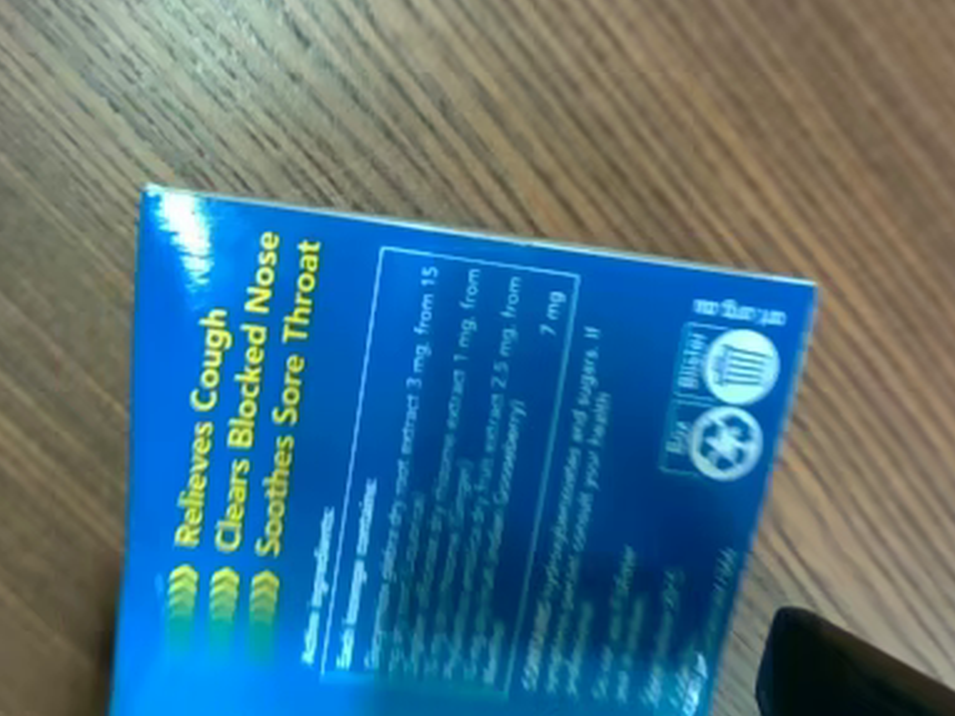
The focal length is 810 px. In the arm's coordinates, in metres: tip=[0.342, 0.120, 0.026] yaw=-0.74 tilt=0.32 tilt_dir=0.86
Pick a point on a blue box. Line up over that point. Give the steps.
Blue box: pixel (450, 512)
Going straight down, the gripper lands at: (369, 633)
Gap right in the picture ≈ 0.010 m
Gap up in the picture ≈ 0.016 m
Picture right, in the arm's axes = (cos(yaw), sin(yaw)) = (cos(-0.74), sin(-0.74)) = (0.738, -0.674)
Picture up, in the arm's axes = (-sin(yaw), cos(yaw)) = (0.674, 0.738)
Move = gap right × picture right + gap up × picture up = 0.010 × (0.738, -0.674) + 0.016 × (0.674, 0.738) = (0.018, 0.005) m
Target = tip + move = (0.342, 0.120) + (0.018, 0.005) = (0.360, 0.125) m
Distance to move = √(0.018² + 0.005²) = 0.019 m
Lined up before moving (within 0.02 m)? 0.019 < 0.02, so yes
